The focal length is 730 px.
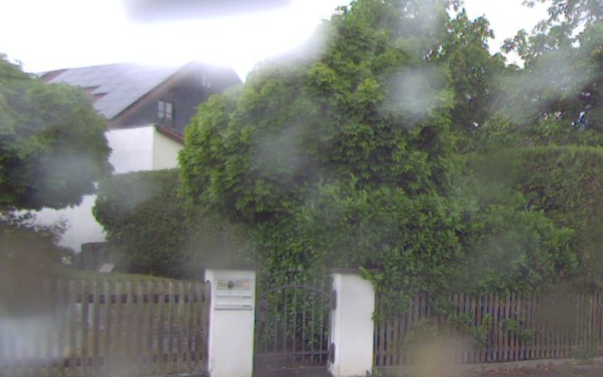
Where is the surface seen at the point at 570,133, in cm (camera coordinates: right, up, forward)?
(502, 105, 1327)

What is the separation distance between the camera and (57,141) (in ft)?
38.1

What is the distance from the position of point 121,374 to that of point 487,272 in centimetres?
491

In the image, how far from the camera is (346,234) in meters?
9.20

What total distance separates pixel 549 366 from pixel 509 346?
703mm

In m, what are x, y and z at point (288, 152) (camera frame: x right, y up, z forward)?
(-0.13, 0.41, 9.34)

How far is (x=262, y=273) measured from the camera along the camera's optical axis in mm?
10275

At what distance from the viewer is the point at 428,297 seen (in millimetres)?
9679

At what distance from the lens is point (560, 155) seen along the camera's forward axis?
10946mm

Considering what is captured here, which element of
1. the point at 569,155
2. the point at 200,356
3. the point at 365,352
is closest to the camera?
the point at 200,356

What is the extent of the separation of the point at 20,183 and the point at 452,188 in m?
6.13

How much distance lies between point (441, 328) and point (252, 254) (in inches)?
111

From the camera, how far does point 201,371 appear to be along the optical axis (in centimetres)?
835

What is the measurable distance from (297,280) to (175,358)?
73.2 inches

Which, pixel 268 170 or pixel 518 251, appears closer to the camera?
pixel 268 170

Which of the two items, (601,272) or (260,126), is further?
(601,272)

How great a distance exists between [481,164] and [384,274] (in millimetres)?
3789

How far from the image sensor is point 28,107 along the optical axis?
37.5ft

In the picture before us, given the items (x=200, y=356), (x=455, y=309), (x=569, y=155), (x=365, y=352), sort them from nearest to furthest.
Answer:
1. (x=200, y=356)
2. (x=365, y=352)
3. (x=455, y=309)
4. (x=569, y=155)

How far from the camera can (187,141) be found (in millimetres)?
9949

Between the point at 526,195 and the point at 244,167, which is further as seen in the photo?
the point at 526,195

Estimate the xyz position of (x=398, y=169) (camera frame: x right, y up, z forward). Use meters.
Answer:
(1.25, 0.24, 9.40)

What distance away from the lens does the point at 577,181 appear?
35.1 ft
